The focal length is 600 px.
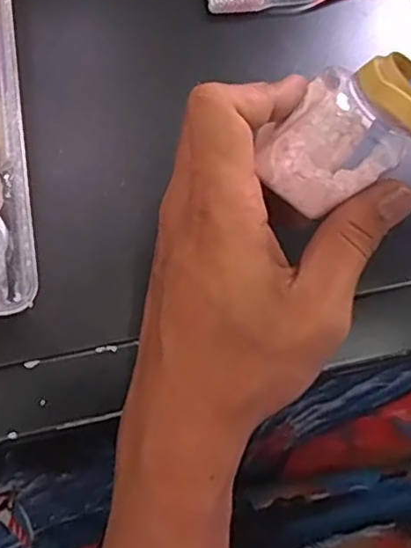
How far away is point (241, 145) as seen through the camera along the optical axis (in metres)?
0.230

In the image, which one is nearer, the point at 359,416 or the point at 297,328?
the point at 297,328

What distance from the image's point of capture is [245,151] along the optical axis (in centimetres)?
23.1

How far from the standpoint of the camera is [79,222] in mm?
638

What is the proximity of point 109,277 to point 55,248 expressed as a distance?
6.6 cm

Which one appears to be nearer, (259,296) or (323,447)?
(259,296)

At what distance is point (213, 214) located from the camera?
0.757 ft

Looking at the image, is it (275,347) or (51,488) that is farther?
(51,488)

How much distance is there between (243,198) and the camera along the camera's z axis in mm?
232

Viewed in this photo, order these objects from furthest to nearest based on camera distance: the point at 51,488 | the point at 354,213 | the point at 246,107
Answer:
1. the point at 51,488
2. the point at 354,213
3. the point at 246,107

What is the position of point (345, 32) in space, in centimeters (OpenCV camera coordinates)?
(15.0, -26.0, 63.5)

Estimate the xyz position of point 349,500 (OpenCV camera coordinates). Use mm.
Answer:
(87, 138, 429)

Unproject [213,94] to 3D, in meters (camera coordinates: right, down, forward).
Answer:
(0.003, -0.070, 0.225)

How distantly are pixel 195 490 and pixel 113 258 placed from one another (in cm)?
42.0

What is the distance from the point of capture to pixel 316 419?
478 millimetres

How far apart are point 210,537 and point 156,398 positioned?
5.5 cm

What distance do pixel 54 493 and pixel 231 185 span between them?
1.011 feet

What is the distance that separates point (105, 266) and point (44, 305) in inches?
3.05

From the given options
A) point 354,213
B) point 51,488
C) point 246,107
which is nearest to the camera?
point 246,107

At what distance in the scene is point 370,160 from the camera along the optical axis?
254 mm

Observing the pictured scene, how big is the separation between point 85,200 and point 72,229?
0.036 m

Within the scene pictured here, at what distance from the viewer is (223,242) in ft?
0.762

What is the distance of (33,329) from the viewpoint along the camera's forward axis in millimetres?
593
